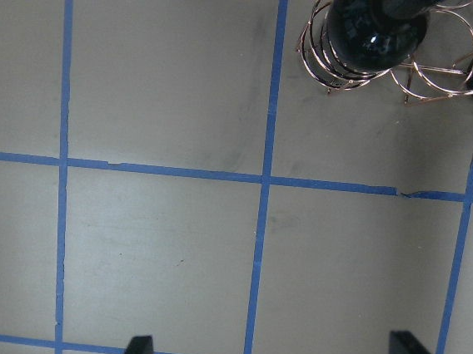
[request] The bottle located at column 372, row 35 sideways from the fingers: how far? (in m) Positive means left.
[reply] -0.079
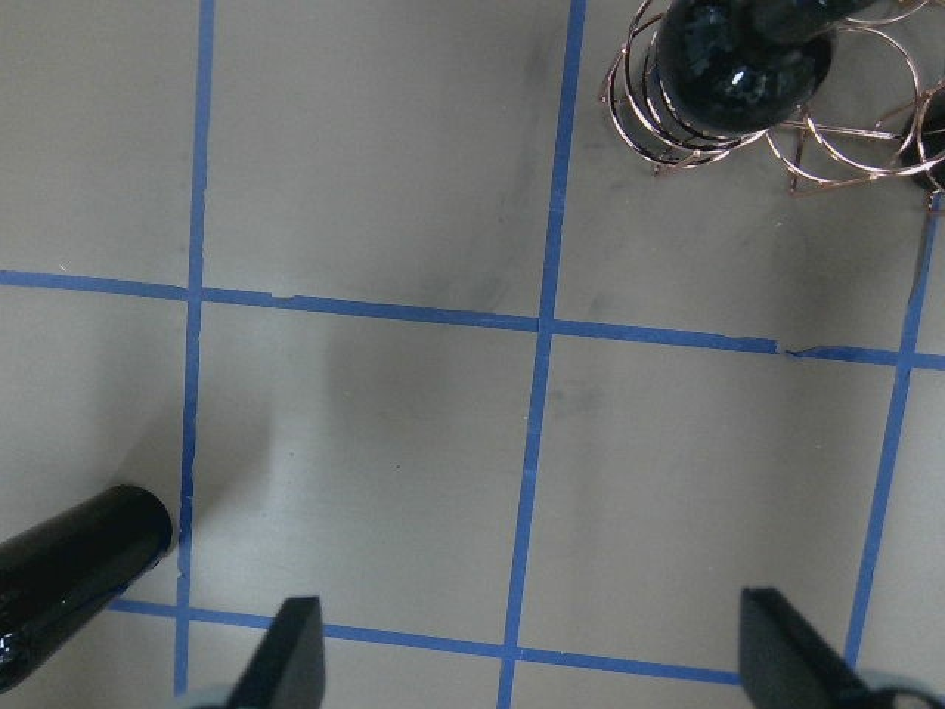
[request] The bottle located at column 74, row 562 sideways from the fingers: how far? (in m) Positive means left.
[reply] +0.246
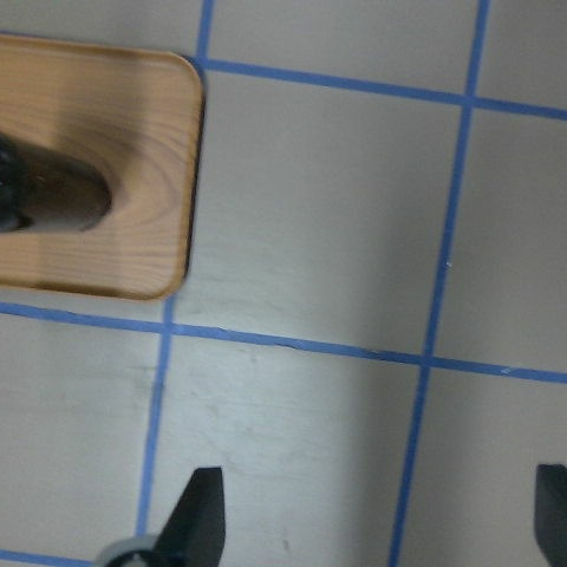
[request] The bottle located at column 14, row 186 sideways from the fingers: how far? (in m) Use signs: + is left.
[reply] +0.209
